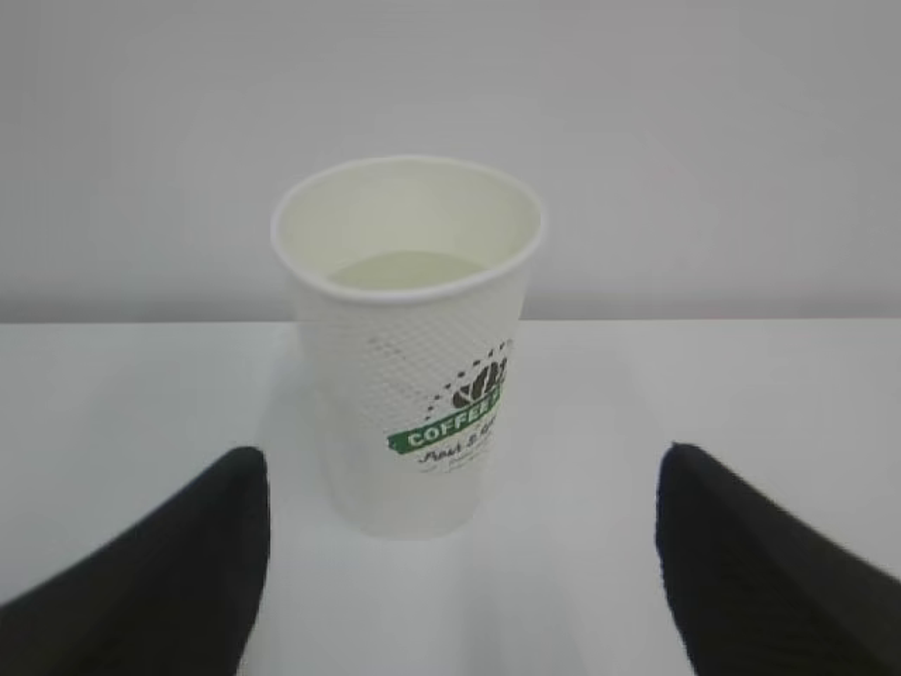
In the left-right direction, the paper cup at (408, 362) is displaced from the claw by 1.4cm to the left.
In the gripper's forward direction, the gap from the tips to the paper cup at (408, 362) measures 6.9cm.
